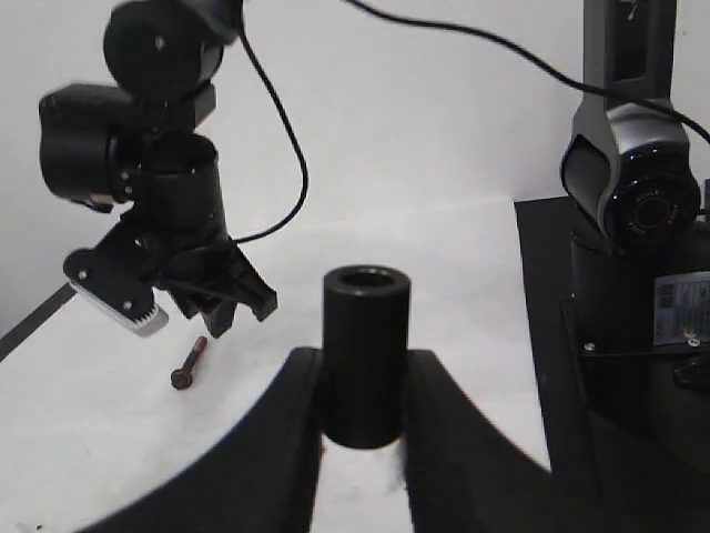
Give me the range from the camera to pixel [505, 478].
7.1 cm
checking depth order, the upright black sleeve @ [366, 315] or the bolt @ [190, 363] nearer the camera?
the upright black sleeve
How far is the bolt @ [190, 363] located from the upright black sleeve @ [366, 315]?
46.0 cm
Taking depth into account, what's the distance between pixel [198, 309] and pixel [505, 478]?
37.5 cm
Give me the range from the camera to pixel [540, 431].
37.7 cm
How far is pixel [448, 469] from me, looking through this camera?
7.5 cm
